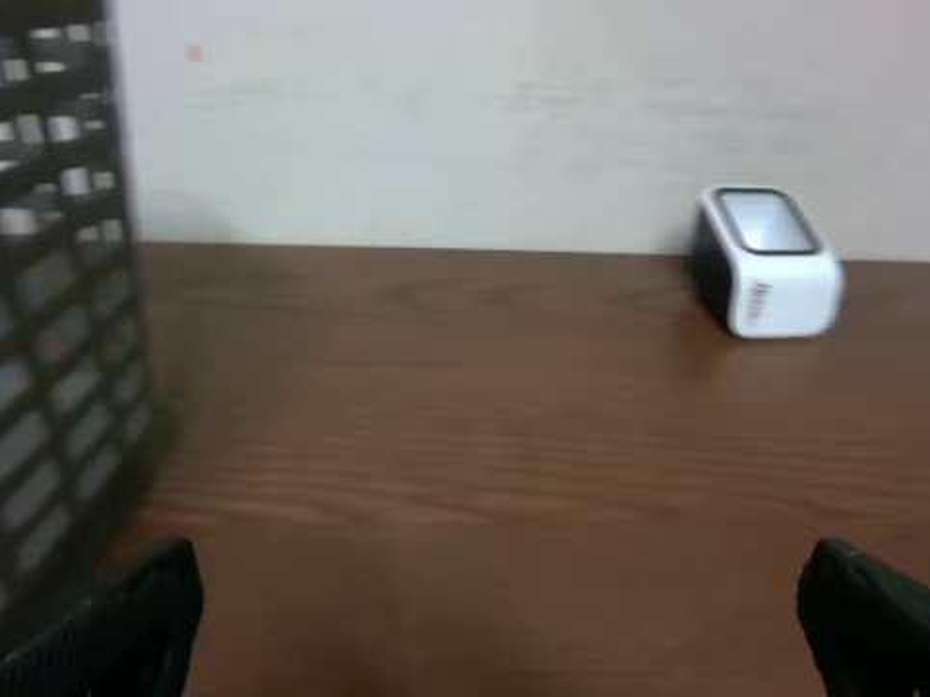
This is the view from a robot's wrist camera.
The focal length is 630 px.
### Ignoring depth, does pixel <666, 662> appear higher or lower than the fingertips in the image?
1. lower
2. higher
1

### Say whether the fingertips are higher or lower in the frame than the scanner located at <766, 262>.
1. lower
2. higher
1

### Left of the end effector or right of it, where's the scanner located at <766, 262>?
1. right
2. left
1

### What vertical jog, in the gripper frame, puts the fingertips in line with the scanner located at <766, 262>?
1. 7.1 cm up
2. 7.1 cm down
2

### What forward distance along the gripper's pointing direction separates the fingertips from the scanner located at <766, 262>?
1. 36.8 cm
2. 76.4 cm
1

